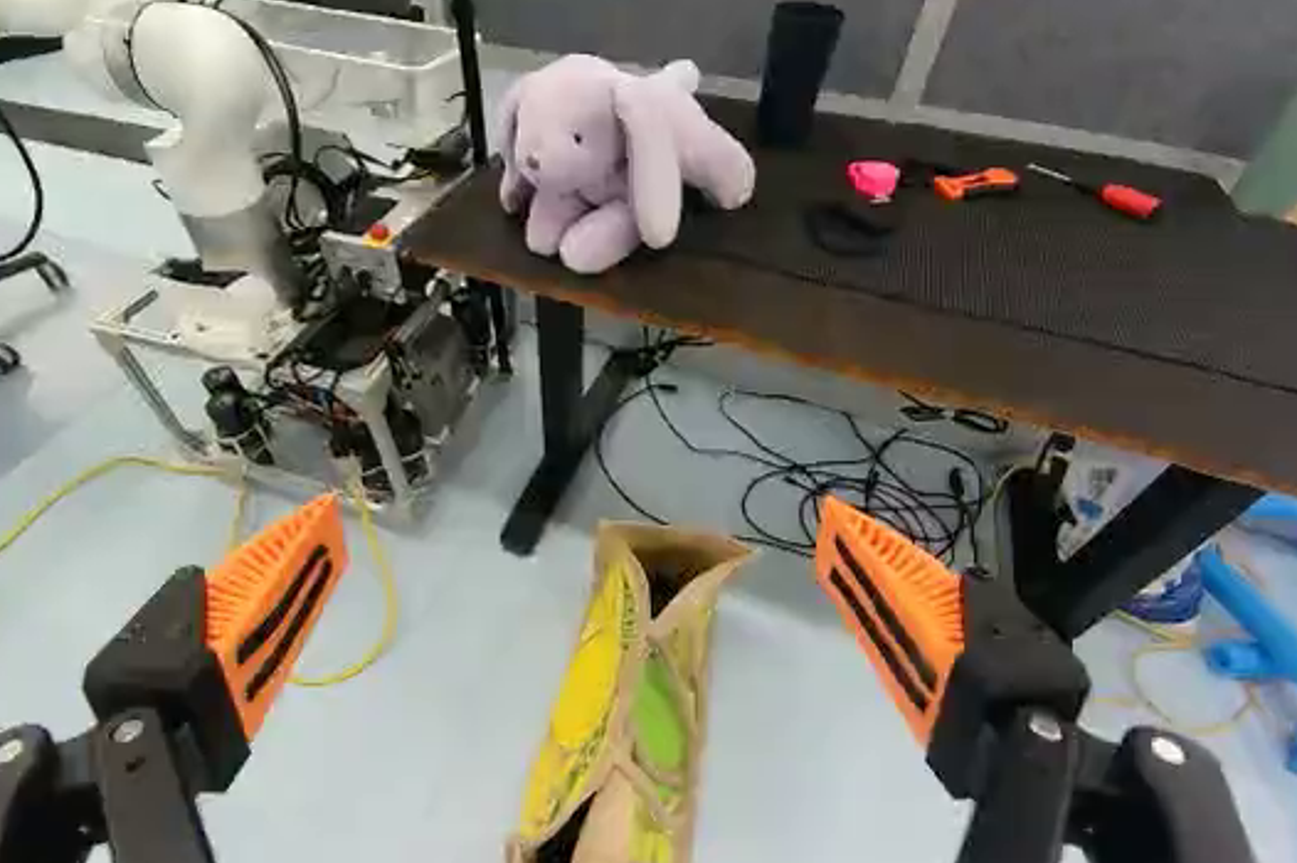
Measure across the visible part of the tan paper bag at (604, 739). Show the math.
Real size ≈ 20.5 cm
Edges: (549, 729), (699, 757)
Apparent size = sqrt((699 - 549)^2 + (757 - 729)^2) = 153 px
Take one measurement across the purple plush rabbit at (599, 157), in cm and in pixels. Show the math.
Real size ≈ 23.0 cm
Edges: (508, 208), (699, 104)
Apparent size = sqrt((699 - 508)^2 + (208 - 104)^2) = 217 px
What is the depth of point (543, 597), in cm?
101.8
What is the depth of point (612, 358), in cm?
142.3
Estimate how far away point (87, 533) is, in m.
1.100
